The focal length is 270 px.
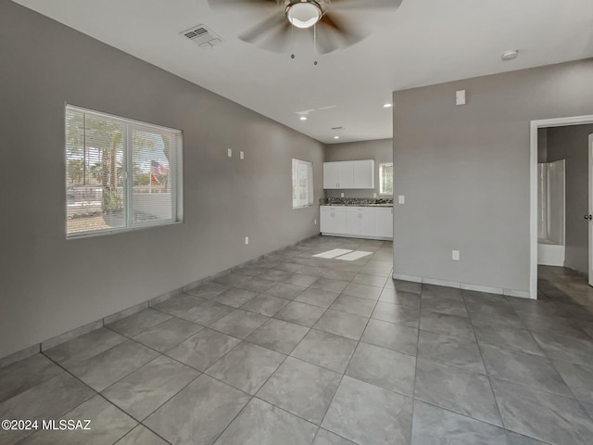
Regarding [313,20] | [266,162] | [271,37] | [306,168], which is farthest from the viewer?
[306,168]

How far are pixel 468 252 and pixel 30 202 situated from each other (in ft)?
15.0

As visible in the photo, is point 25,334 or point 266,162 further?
point 266,162

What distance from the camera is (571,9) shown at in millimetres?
2082

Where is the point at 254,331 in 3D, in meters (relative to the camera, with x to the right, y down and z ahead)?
(-0.39, 1.01, 2.47)

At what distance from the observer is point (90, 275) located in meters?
2.51

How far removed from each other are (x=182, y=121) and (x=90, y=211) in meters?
1.51

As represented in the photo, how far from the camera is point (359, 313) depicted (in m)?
2.81

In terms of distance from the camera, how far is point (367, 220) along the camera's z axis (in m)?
7.02

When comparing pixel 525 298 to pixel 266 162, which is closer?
pixel 525 298

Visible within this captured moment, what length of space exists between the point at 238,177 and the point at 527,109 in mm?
3873

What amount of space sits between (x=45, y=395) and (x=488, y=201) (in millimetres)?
4503

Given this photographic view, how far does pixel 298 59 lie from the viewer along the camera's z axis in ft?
9.38

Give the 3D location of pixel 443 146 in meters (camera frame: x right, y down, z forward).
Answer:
(1.93, -1.00, 3.50)

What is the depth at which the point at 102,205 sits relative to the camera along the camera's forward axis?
105 inches

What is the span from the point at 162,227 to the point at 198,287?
98cm

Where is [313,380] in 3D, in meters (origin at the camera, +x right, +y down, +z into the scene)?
(0.12, 1.07, 1.81)

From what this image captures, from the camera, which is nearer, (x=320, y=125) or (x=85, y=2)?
(x=85, y=2)

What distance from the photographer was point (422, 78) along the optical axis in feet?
10.9

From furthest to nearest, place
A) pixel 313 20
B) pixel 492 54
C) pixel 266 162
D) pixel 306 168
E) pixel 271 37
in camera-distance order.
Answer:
pixel 306 168
pixel 266 162
pixel 492 54
pixel 271 37
pixel 313 20

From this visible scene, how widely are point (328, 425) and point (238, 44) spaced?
3118 millimetres

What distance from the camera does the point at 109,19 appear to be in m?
2.21

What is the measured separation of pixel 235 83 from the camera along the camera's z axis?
3490 mm
